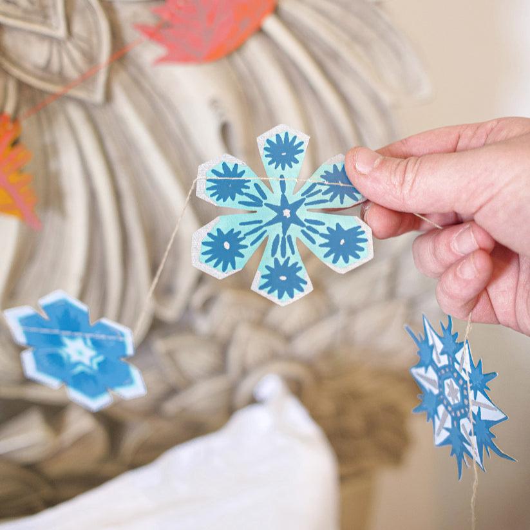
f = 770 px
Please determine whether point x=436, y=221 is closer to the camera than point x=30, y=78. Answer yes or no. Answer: Yes.
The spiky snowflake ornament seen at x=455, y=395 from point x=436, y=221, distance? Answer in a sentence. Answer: The segment joining the spiky snowflake ornament seen at x=455, y=395 and point x=436, y=221 has a length of 9.1 cm.
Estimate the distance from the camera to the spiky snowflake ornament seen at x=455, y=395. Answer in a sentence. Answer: The camera depth at the spiky snowflake ornament seen at x=455, y=395 is 32.7 cm.
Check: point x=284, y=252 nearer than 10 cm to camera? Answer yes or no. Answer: No.
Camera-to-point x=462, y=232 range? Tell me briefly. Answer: The distance between the lens and point x=462, y=232 is 34.4 cm.
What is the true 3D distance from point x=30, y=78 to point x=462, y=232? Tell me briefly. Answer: The Euclidean distance from point x=30, y=78 to point x=462, y=232 measures 25.9 cm.
